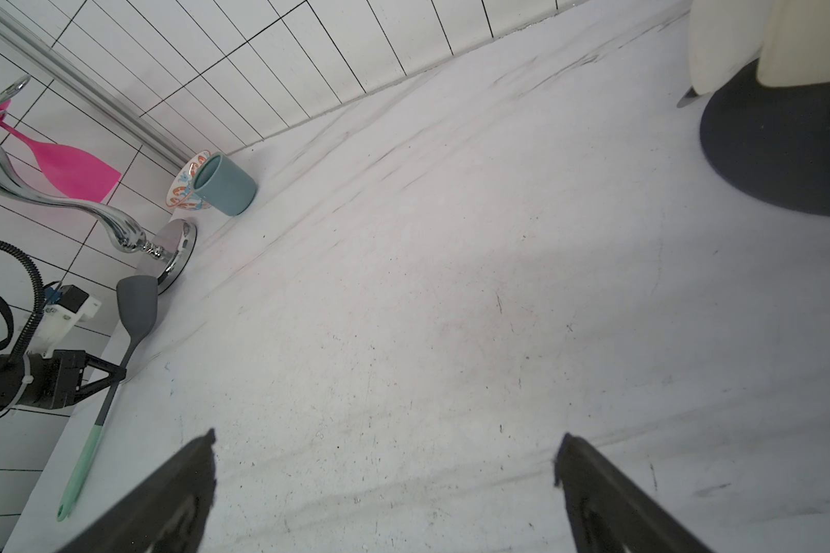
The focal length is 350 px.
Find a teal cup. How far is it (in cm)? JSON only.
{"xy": [224, 185], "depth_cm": 53.9}
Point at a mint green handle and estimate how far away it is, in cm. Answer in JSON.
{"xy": [80, 472], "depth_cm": 47.8}
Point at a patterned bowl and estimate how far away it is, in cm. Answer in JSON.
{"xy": [179, 197], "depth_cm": 65.7}
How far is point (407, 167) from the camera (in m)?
0.412
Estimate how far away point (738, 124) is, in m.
0.238
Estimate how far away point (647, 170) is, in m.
0.264
